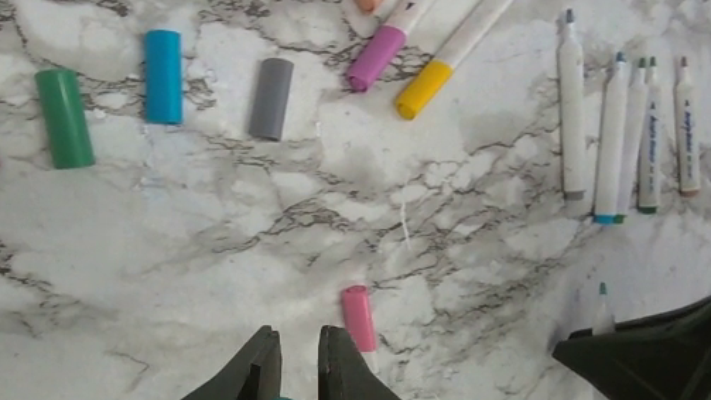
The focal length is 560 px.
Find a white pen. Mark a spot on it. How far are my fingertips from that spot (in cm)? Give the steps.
Where the fingertips would meet: pixel (300, 339), depth ≈ 14.9 cm
White pen: pixel (615, 92), depth ≈ 35.7 cm
Ahead = object depth − fingertip depth = 35.7 − 14.9 = 20.8 cm
Right of the fingertips ≈ 19.5 cm
Down from the fingertips ≈ -13.4 cm
Distance = √(ahead² + right² + down²) = √(20.8² + 19.5² + (-13.4)²) = 31.5 cm
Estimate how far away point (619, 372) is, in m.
0.34
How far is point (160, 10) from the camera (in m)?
0.19
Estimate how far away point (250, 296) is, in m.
0.23
